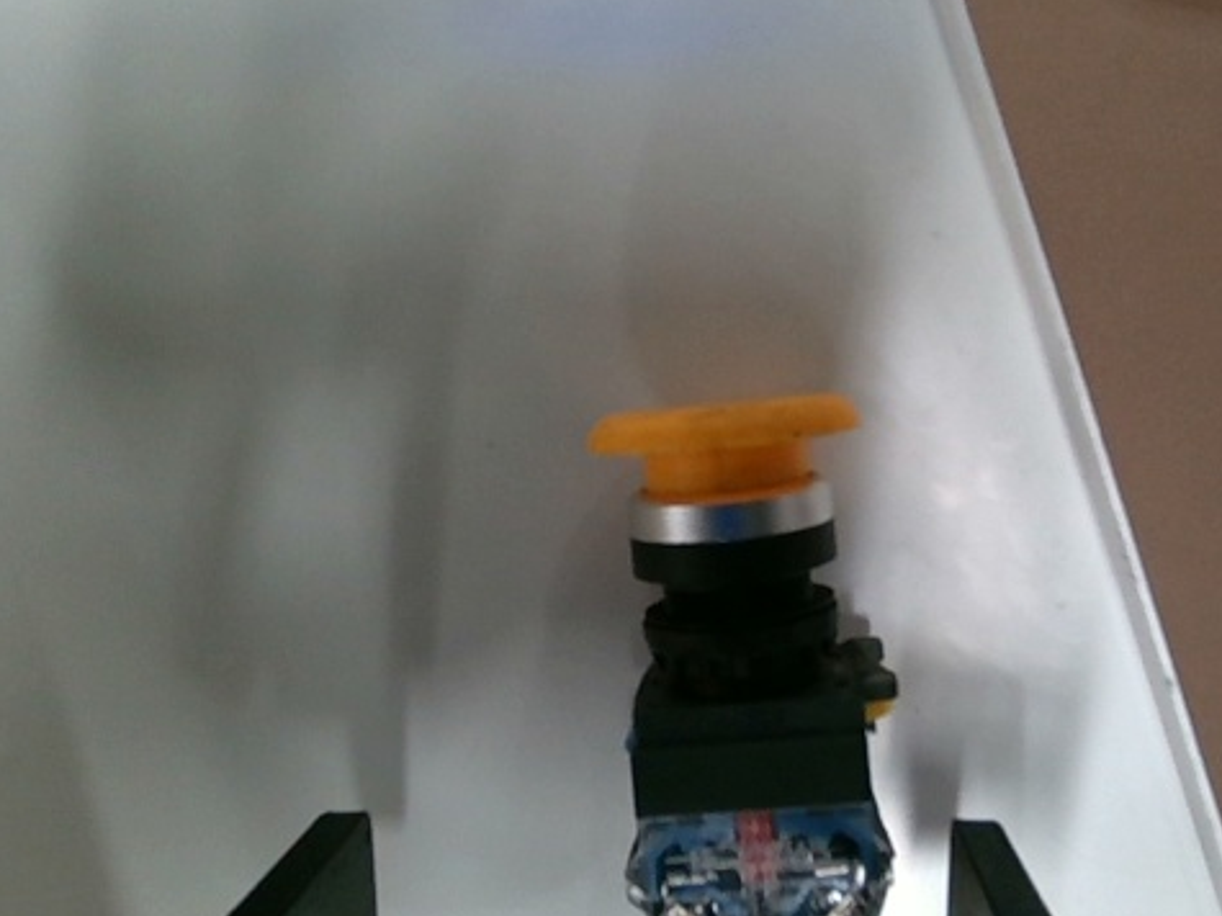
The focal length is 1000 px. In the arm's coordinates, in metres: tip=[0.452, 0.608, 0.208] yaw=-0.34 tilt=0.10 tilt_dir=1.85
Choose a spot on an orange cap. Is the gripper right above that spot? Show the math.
Orange cap: at (721, 451)
Where the gripper would land: (671, 845)
Offset right in the image: about 0.011 m
Offset up in the image: about 0.065 m
Image right, in the arm's axes = (cos(yaw), sin(yaw)) = (cos(-0.34), sin(-0.34)) = (0.943, -0.333)
Image up, in the arm's axes = (-sin(yaw), cos(yaw)) = (0.333, 0.943)
Move = offset right * image right + offset up * image up = 0.011 * (0.943, -0.333) + 0.065 * (0.333, 0.943) = (0.032, 0.058) m
Target = tip + move = (0.452, 0.608) + (0.032, 0.058) = (0.484, 0.666) m
Length of the move = sqrt(0.032^2 + 0.058^2) = 0.066 m
Lined up (within 0.02 m)? 0.066 >= 0.02, so no
